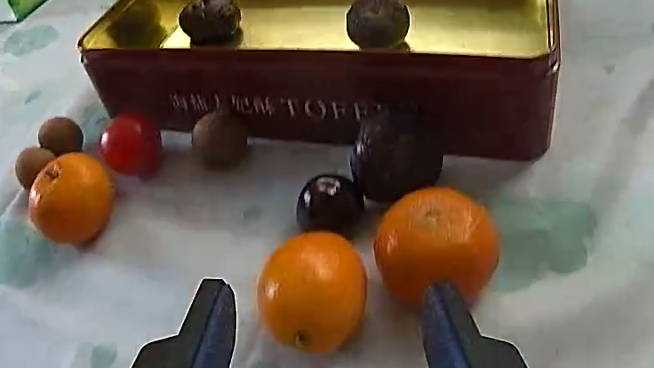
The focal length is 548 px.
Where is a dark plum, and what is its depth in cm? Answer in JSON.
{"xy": [328, 203], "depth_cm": 20.0}
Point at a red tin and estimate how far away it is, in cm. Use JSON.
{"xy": [331, 103], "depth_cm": 23.2}
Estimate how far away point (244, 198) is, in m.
0.235
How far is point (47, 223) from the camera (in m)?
0.217
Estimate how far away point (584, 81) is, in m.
0.250
